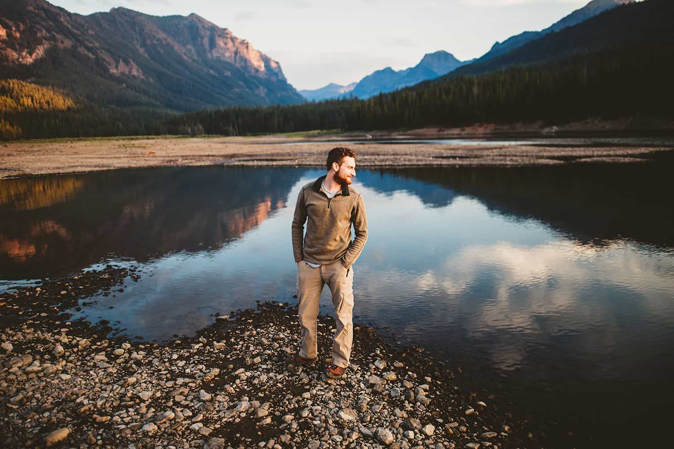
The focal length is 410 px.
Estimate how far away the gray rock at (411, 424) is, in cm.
516.4
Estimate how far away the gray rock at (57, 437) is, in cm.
499.2
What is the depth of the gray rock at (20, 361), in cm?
678.1
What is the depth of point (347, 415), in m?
5.36
